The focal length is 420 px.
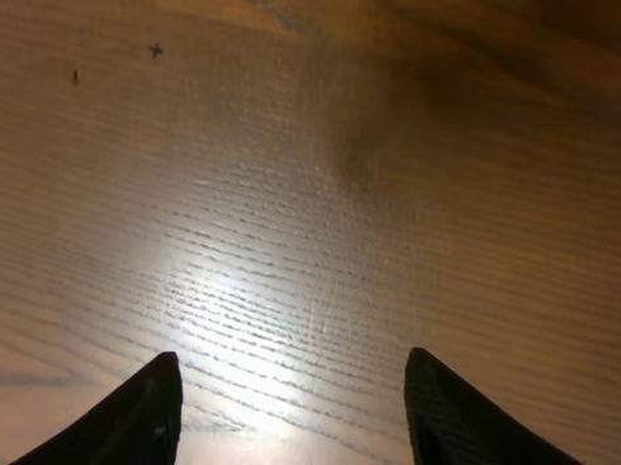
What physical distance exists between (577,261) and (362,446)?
4.93 inches

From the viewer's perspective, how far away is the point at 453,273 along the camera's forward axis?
18.0 cm

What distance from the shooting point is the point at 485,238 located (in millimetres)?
176

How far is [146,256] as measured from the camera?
0.188m

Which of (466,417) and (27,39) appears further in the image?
(27,39)

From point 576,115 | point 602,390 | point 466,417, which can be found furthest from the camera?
point 602,390

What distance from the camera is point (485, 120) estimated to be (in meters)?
0.166

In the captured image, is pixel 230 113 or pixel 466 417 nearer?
pixel 466 417

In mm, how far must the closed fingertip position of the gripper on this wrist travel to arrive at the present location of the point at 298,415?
117

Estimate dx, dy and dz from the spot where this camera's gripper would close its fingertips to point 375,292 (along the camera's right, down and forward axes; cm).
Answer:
(3.3, -0.8, 8.9)

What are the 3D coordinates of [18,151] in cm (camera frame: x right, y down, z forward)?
(-13.2, -3.7, 18.2)

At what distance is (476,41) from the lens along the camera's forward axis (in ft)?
0.525

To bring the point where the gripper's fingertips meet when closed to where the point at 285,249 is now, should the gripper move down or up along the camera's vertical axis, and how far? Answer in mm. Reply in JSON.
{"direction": "up", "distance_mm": 27}

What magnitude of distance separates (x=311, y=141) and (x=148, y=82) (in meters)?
0.073

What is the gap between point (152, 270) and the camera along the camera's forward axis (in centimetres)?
19.0

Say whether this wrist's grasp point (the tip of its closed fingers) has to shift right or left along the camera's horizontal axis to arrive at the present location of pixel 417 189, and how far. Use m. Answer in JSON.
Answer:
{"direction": "right", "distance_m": 0.048}

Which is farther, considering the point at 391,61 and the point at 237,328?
the point at 237,328

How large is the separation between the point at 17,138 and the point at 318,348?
0.166 meters

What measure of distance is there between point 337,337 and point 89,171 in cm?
13.3

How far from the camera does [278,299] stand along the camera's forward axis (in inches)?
7.40

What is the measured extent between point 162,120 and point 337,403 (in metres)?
0.149

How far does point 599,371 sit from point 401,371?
0.083m

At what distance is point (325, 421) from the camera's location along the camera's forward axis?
0.653ft

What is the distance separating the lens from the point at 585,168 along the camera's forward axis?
0.548 ft

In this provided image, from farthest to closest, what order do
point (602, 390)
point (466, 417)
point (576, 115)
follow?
point (602, 390), point (576, 115), point (466, 417)

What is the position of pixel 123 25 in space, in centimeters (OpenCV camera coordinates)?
(-7.7, -8.5, 16.7)

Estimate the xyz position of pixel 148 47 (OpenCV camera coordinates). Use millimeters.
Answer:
(-67, -76, 168)
